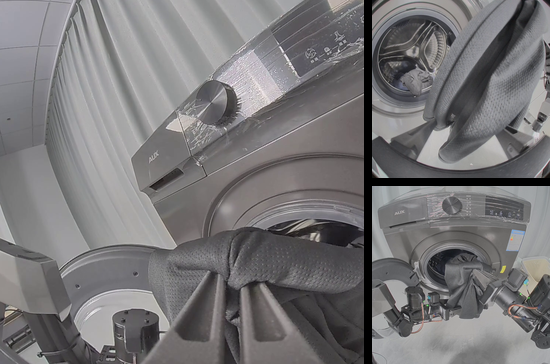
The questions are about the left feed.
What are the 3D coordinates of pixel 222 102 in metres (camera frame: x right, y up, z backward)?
(0.048, 0.099, -0.222)

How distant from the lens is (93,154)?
6.309ft

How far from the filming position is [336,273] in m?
0.064

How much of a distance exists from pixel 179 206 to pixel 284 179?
0.736ft

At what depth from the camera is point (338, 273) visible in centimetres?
6.4

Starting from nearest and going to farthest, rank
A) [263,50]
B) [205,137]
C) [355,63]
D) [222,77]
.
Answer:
1. [355,63]
2. [263,50]
3. [222,77]
4. [205,137]

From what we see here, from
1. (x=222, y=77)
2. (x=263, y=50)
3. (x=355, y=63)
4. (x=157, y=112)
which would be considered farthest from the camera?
(x=157, y=112)

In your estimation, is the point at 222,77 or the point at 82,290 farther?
the point at 82,290

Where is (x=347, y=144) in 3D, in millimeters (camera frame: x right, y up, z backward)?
(171, 37, -152)

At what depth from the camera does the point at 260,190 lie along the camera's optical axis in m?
0.263

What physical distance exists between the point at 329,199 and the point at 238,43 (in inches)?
30.98

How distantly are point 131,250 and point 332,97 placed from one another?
0.410 m

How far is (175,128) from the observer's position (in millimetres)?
325

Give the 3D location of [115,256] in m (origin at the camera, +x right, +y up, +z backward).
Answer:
(-0.134, -0.144, -0.372)

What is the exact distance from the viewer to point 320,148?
0.572ft

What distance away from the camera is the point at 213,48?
0.724 m

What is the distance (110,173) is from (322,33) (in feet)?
5.938

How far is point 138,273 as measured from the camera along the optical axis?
36.8cm

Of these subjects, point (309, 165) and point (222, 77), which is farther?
point (222, 77)

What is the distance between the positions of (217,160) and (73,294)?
39.8cm

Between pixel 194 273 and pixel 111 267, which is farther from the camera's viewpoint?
pixel 111 267

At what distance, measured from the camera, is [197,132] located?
28.6 centimetres
